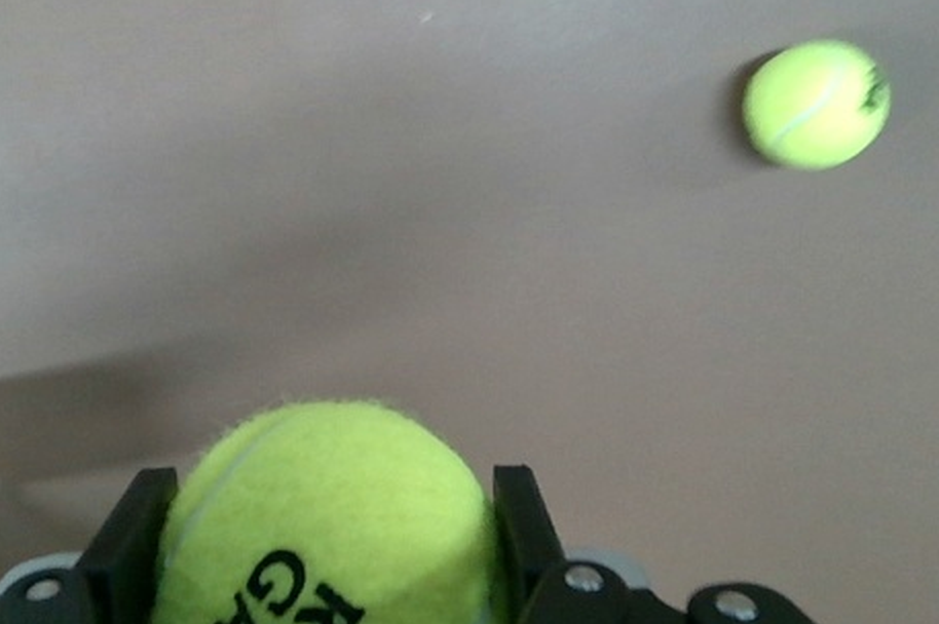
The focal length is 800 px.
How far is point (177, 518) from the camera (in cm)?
13.7
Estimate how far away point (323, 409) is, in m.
0.15
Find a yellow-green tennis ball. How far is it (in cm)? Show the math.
Pixel: (818, 101)
Opposite edges: (789, 50), (844, 161)
Apparent span = √((844 − 789)² + (161 − 50)²) = 124 px
True span ≈ 6.5 cm
Distance = focal length × true span / apparent span = 800 × 6.5 / 124 = 41.9 cm
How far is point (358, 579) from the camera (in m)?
0.12
